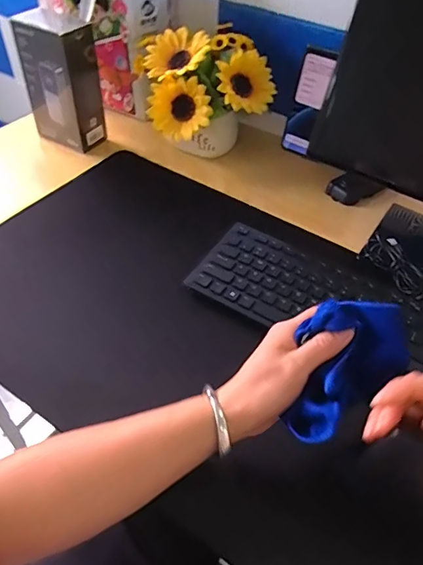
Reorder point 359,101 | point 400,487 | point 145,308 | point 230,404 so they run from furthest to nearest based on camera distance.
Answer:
point 145,308, point 359,101, point 400,487, point 230,404

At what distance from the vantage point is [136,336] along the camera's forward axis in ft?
2.412

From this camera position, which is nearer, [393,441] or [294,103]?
[393,441]

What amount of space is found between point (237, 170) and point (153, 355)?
333 mm

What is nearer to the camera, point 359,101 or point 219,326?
point 359,101

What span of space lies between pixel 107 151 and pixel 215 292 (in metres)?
0.388

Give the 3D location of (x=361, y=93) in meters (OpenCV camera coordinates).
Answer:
(0.183, -0.231, 0.553)

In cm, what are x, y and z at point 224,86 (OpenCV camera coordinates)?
(1.8, -27.3, 62.9)

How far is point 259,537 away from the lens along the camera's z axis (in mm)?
420

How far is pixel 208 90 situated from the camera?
643 mm

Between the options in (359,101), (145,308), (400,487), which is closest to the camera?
(400,487)

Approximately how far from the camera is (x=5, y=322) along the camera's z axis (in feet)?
2.047

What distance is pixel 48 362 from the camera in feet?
2.254

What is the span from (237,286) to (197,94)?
0.962 ft

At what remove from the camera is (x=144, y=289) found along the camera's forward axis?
71.5 centimetres

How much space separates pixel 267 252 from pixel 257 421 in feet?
0.825

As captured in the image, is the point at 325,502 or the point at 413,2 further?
the point at 413,2

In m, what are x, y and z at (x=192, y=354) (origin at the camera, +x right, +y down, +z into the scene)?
(-0.032, 0.122, 0.769)

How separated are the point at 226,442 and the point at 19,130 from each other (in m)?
0.658

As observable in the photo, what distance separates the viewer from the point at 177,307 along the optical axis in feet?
2.448

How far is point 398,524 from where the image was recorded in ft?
1.299

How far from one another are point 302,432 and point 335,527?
13.1 centimetres

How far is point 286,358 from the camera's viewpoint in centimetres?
35.6
